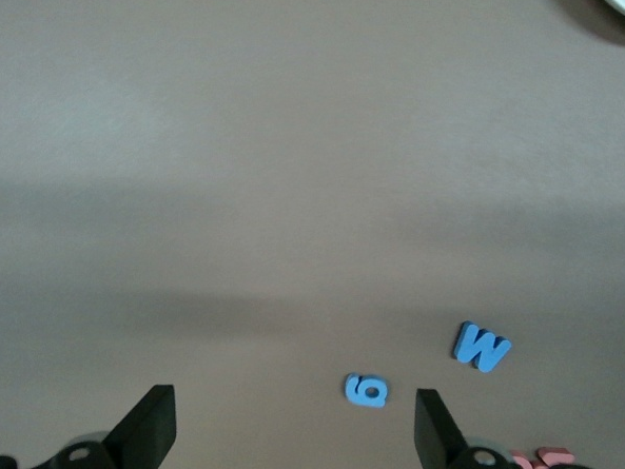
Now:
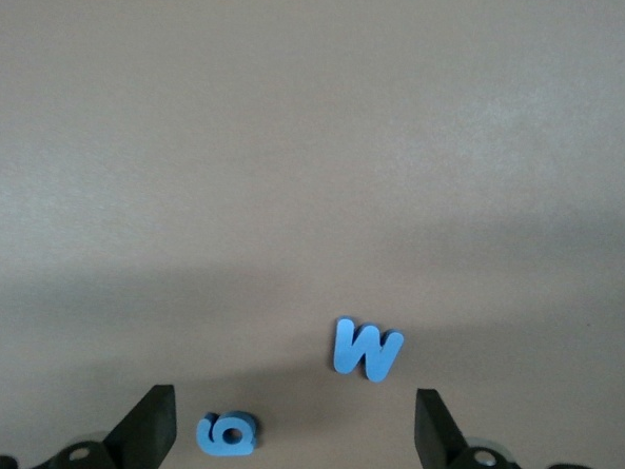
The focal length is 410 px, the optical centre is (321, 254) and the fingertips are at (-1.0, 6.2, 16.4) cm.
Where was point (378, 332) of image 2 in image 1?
[494, 337]
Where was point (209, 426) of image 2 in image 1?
[356, 383]
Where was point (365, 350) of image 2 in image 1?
[482, 349]
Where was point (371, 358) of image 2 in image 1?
[484, 355]
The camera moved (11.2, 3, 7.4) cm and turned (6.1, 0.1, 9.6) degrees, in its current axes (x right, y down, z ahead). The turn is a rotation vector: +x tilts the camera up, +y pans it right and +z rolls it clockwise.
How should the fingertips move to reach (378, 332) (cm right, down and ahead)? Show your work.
Same point in image 1: (494, 337)
Lens distortion: small
Corrected for the turn = (494, 337) rotated by (-6.1, -0.1, -9.6) degrees = (513, 352)
Disparity in x = 513 − 378 = 135 px
Pixels from centre = 513 − 321 = 192 px
Depth = (focal length × move right − pixels from centre × move ahead) ÷ disparity = (410 × 11.2 − 192 × 7.4) ÷ 135 = (4592 − 1420.8) ÷ 135 = 3171.2 ÷ 135 = 23.5 cm
Right of the camera = (x − centre x) × depth ÷ focal length = (378 − 321) × 23.5 ÷ 410 = 3.3 cm
Down from the camera = (y − centre y) × depth ÷ focal length = (332 − 254) × 23.5 ÷ 410 = 4.5 cm
Offset = (right, down, depth) − fingertips = (3.3, 4.5, 23.5) − (-1.0, 6.2, 16.4) = (4.3, -1.7, 7.1) cm
Is that point where the fingertips would close? no
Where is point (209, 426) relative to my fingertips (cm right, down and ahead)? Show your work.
Same point in image 1: (356, 383)
Lens distortion: small
Corrected for the turn = (356, 383) rotated by (-6.1, -0.1, -9.6) degrees = (382, 425)
Disparity in x = 382 − 209 = 173 px
Pixels from centre = 382 − 321 = 61 px
Depth = (focal length × move right − pixels from centre × move ahead) ÷ disparity = (410 × 11.2 − 61 × 7.4) ÷ 173 = (4592 − 451.4) ÷ 173 = 4140.6 ÷ 173 = 23.9 cm
Right of the camera = (x − centre x) × depth ÷ focal length = (209 − 321) × 23.9 ÷ 410 = -6.5 cm
Down from the camera = (y − centre y) × depth ÷ focal length = (426 − 254) × 23.9 ÷ 410 = 10.0 cm
Offset = (right, down, depth) − fingertips = (-6.5, 10.0, 23.9) − (-1.0, 6.2, 16.4) = (-5.5, 3.8, 7.5) cm
Is that point where the fingertips would close? no
